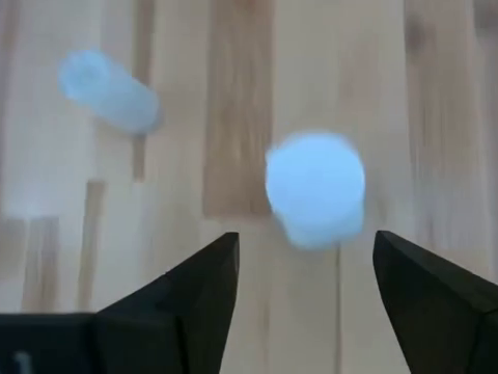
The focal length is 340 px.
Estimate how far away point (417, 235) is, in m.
0.20
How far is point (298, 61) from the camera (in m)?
0.23
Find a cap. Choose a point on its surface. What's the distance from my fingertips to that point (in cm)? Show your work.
Where the fingertips would meet: at (309, 247), depth ≈ 10.9 cm
Cap: at (314, 196), depth ≈ 13.3 cm
Ahead = object depth − fingertip depth = 13.3 − 10.9 = 2.4 cm
Right of the fingertips ≈ 0.4 cm
Down from the fingertips ≈ -1.6 cm
Straight-line distance = √(ahead² + right² + down²) = √(2.4² + 0.4² + (-1.6)²) = 2.9 cm
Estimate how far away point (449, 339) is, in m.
0.07
